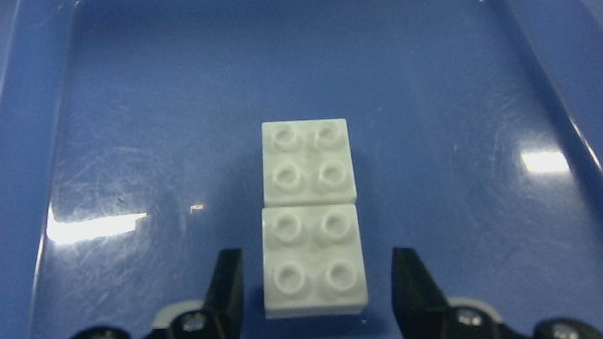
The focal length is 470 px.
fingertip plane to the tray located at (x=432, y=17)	85 millimeters
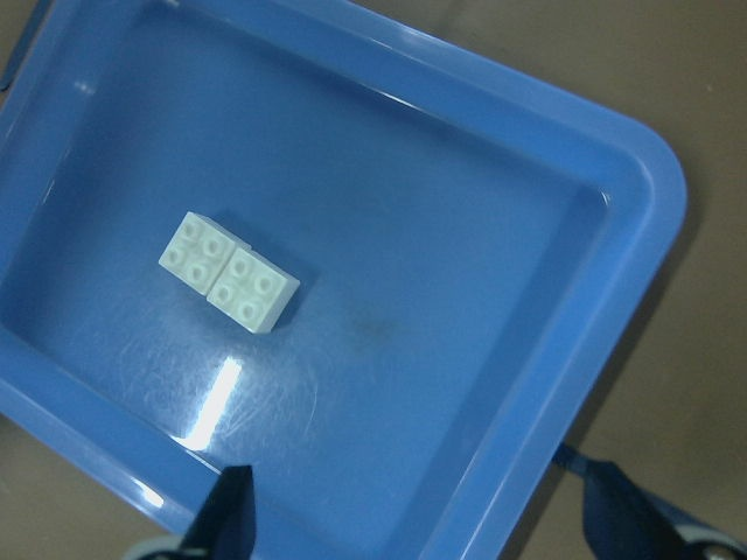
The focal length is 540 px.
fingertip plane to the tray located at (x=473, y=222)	119 millimeters
